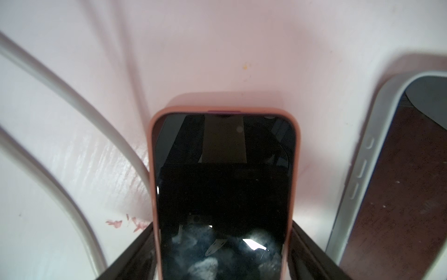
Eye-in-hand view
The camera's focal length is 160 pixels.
camera-to-point [103, 84] distance ... 0.077 m
depth of point [220, 102] ... 0.083 m
distance from point [264, 27] to point [164, 257] ... 0.118 m
direct distance point [221, 96]–point [287, 108] ... 0.037 m
3D distance between point [360, 108] and point [220, 102] ... 0.080 m
